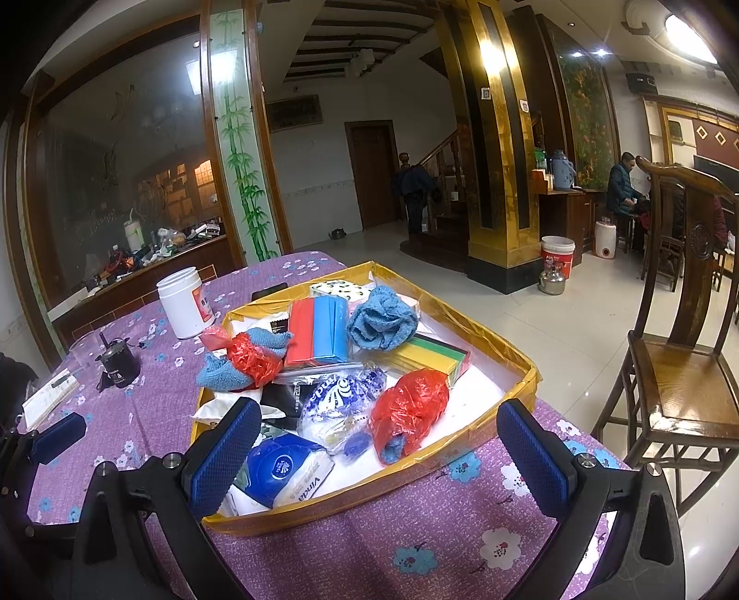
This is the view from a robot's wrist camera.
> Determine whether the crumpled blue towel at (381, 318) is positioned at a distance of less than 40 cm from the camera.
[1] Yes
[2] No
1
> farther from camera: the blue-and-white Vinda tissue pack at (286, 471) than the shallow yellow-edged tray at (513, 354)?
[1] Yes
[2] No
2
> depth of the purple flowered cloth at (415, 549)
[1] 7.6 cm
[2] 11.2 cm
2
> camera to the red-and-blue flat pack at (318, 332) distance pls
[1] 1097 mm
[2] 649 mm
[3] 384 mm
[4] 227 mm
4
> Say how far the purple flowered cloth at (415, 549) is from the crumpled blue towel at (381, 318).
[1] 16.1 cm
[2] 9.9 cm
1
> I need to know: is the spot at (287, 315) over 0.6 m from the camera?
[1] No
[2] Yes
1
